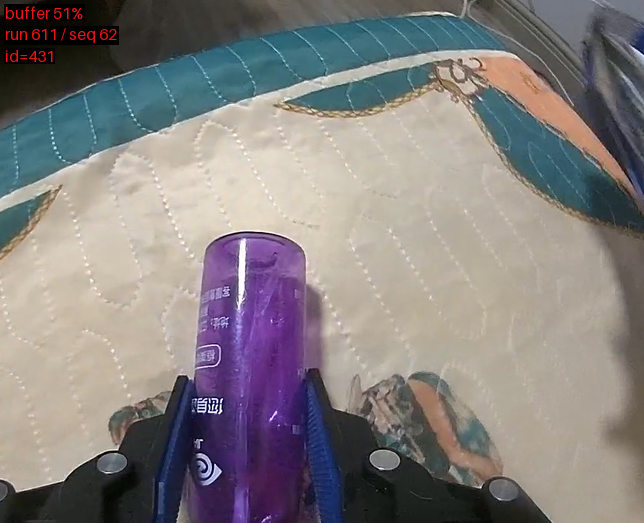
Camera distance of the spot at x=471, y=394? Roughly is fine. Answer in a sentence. Looking through the camera, the spot at x=471, y=394 is about 13 cm away.
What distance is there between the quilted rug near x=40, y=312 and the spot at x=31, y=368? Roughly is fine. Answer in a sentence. The Euclidean distance from the quilted rug near x=40, y=312 to the spot at x=31, y=368 measures 2 cm.
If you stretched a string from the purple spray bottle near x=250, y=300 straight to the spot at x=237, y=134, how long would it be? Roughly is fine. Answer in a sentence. The direct distance between the purple spray bottle near x=250, y=300 and the spot at x=237, y=134 works out to 9 cm.
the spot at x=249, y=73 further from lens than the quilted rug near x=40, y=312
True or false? True
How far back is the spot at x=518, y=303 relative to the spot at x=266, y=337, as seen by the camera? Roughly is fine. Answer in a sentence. The front-to-back separation from the spot at x=266, y=337 back to the spot at x=518, y=303 is 5 cm.
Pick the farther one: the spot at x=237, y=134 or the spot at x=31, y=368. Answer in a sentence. Out of the spot at x=237, y=134 and the spot at x=31, y=368, the one further from the camera is the spot at x=237, y=134.
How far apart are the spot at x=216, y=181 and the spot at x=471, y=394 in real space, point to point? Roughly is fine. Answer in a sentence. The spot at x=471, y=394 lies at a distance from the spot at x=216, y=181 of about 12 cm.
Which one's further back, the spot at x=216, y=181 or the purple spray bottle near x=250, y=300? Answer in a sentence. Of the spot at x=216, y=181 and the purple spray bottle near x=250, y=300, the one with the larger depth is the spot at x=216, y=181.
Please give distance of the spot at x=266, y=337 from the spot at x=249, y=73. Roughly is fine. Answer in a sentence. From the spot at x=266, y=337 to the spot at x=249, y=73 it is 13 cm.
